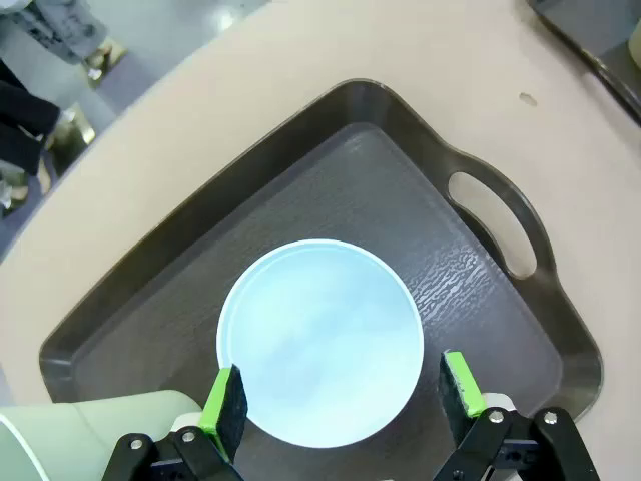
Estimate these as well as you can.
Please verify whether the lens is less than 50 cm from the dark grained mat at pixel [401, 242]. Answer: yes
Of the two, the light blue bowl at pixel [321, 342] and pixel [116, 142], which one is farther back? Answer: pixel [116, 142]
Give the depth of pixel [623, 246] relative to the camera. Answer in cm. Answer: approx. 21.3 cm
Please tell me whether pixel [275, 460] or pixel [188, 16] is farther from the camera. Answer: pixel [188, 16]
